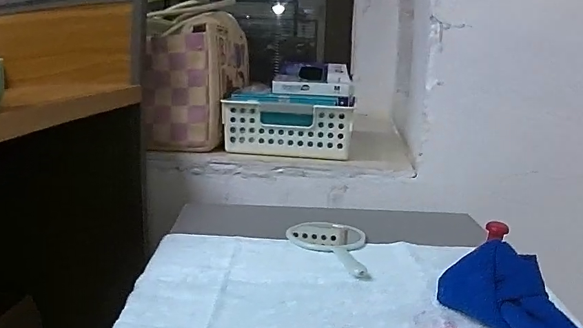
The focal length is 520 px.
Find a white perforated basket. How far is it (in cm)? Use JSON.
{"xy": [257, 127], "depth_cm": 76.5}
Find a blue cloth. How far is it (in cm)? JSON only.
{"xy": [495, 283], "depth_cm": 38.8}
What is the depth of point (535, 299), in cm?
36.5
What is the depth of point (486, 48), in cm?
64.9
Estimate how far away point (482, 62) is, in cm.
65.6
